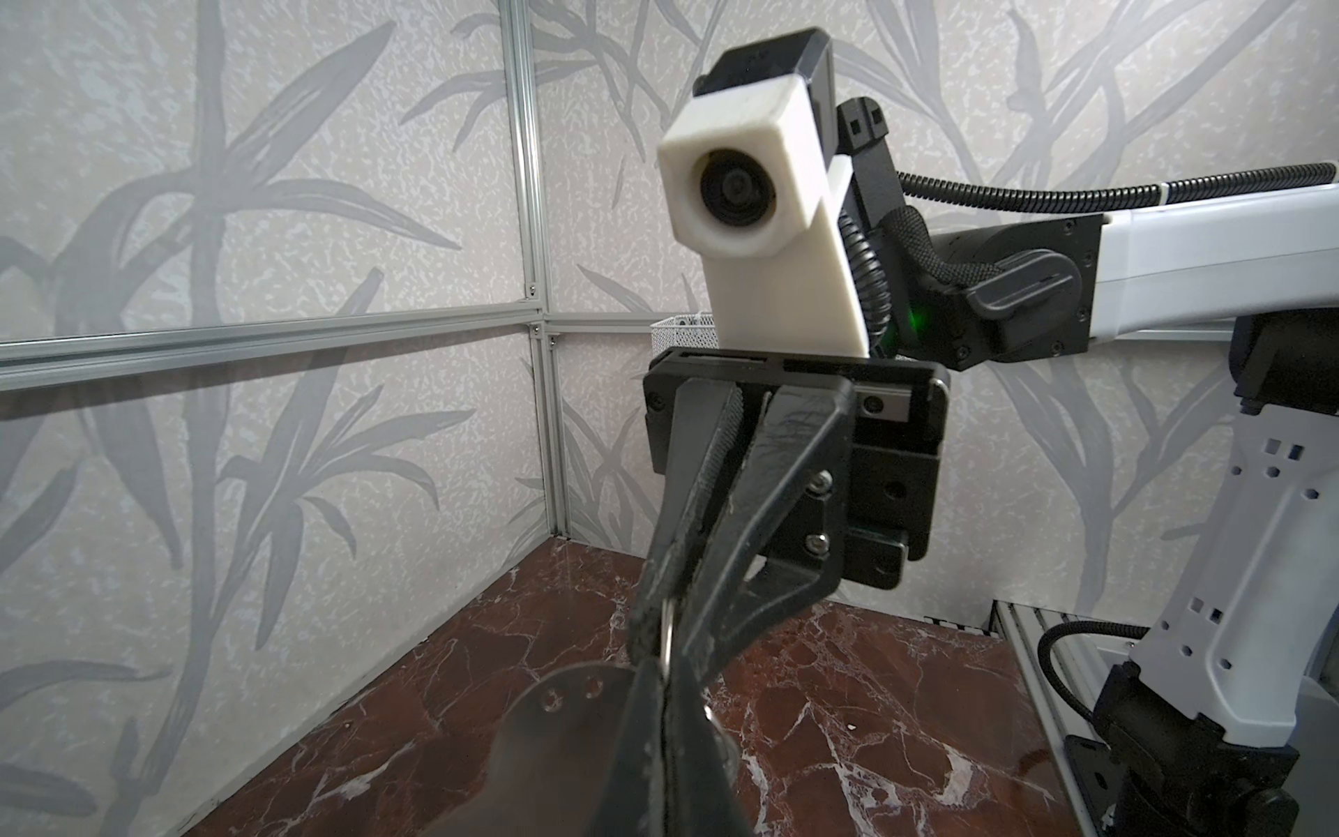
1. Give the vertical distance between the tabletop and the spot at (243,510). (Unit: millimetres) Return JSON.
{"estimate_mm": 225}
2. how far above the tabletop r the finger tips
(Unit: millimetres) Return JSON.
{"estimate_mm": 349}
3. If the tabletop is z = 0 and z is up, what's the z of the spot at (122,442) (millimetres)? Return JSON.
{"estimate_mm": 312}
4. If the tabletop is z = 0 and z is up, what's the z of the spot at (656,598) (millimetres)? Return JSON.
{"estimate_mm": 355}
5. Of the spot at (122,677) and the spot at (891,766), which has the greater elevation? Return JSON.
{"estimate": "spot at (122,677)"}
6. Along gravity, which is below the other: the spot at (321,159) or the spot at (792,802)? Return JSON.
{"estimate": "spot at (792,802)"}
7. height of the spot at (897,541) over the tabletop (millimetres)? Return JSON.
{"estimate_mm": 346}
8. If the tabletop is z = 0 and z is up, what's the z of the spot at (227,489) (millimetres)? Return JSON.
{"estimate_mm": 249}
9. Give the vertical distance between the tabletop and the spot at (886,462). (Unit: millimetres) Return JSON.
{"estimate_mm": 369}
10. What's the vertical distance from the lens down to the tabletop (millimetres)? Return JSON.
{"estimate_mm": 423}
